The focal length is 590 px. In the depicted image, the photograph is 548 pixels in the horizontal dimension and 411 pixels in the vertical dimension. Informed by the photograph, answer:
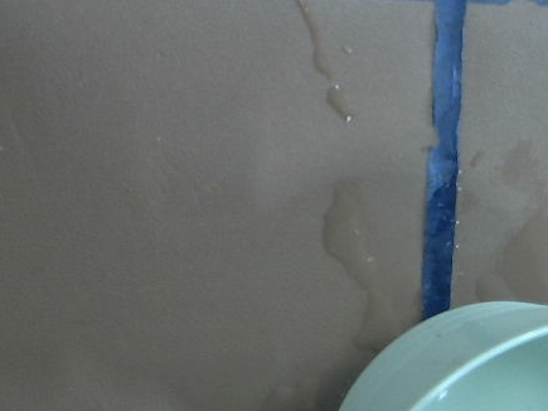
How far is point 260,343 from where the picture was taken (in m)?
0.174

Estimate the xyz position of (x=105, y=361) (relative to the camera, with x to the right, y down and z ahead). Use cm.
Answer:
(-4.8, 4.4, 16.6)

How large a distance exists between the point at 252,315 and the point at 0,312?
0.068 metres

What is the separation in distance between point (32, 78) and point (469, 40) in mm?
121

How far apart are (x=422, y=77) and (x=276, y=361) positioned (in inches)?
3.71

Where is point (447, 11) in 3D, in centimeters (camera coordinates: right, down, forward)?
(5.0, -5.5, 16.7)

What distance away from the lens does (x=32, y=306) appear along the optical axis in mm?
160

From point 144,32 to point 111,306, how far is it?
0.245 feet

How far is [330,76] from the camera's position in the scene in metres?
0.164

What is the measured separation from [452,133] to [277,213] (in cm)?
5.8

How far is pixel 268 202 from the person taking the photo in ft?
0.548

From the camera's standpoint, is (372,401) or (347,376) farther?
(347,376)

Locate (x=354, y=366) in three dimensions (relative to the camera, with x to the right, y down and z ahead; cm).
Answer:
(2.5, 5.0, 18.2)

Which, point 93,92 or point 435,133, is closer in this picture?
point 93,92

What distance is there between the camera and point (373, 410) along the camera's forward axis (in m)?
0.154

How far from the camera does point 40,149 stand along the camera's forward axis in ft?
0.502

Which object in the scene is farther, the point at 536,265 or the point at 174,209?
the point at 536,265

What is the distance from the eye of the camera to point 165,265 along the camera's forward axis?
165 mm

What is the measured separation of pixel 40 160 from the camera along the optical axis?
15.3 cm

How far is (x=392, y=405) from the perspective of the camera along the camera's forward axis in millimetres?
149

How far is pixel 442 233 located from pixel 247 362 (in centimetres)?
7.1
